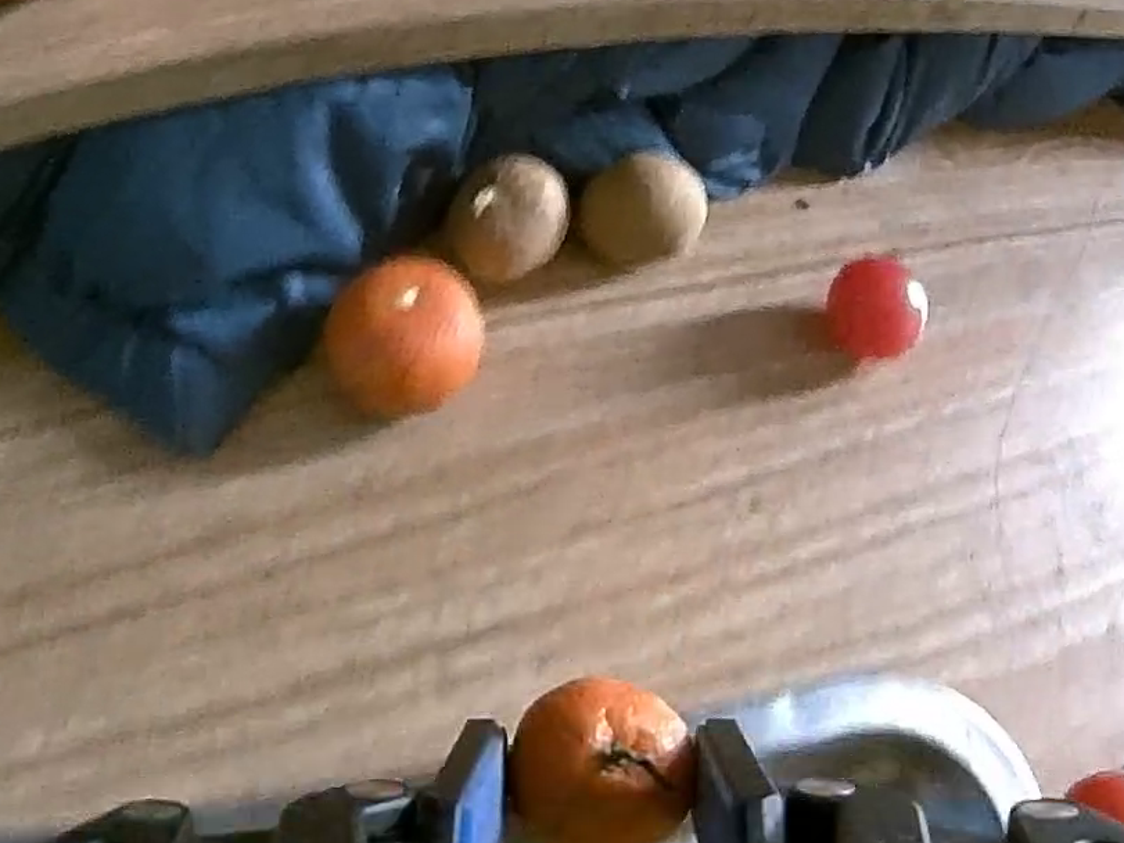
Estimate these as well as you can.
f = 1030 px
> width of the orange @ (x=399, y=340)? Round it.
My estimate is 3 cm.
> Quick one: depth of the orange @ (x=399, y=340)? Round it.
Estimated at 20 cm.
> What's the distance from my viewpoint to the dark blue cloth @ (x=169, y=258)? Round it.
Maybe 19 cm.
